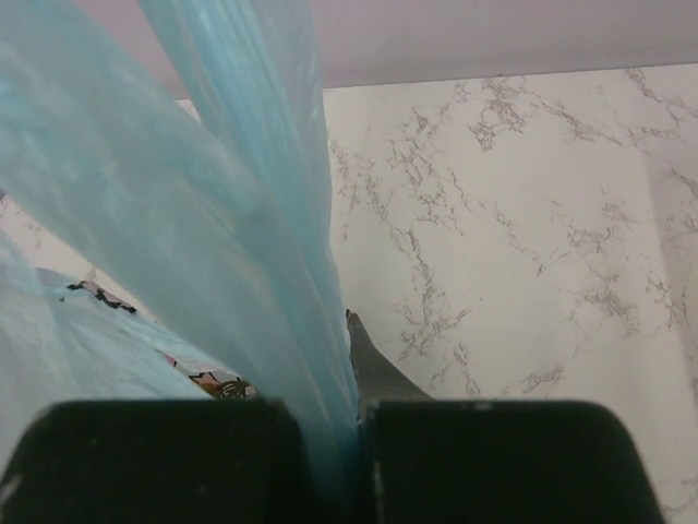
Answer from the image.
[request] What's the depth of the spot at pixel (644, 171) in this frame?
A. 203 millimeters
B. 441 millimeters
[reply] B. 441 millimeters
[request] Pick the farther one: the spot at pixel (261, 475) or the spot at pixel (477, 100).
A. the spot at pixel (261, 475)
B. the spot at pixel (477, 100)
[reply] B. the spot at pixel (477, 100)
[request] Work out how far the spot at pixel (425, 24) is from the camera's viewpoint.
A. 546 millimeters
B. 1185 millimeters
[reply] A. 546 millimeters
[request] How far does the spot at pixel (465, 110) lie from the point of view of this shot?
A. 546 millimeters
B. 378 millimeters
C. 261 millimeters
[reply] A. 546 millimeters
[request] Depth of the spot at pixel (624, 225) from the viewer?
A. 648 millimeters
B. 1015 millimeters
C. 414 millimeters
[reply] C. 414 millimeters
[request] I need the actual distance from the spot at pixel (425, 24) to the spot at pixel (261, 475), not the on-screen one.
A. 975 millimeters
B. 616 millimeters
[reply] B. 616 millimeters
[request] How far back from the lens is the spot at pixel (454, 389)?
A. 370 millimeters
B. 707 millimeters
[reply] A. 370 millimeters
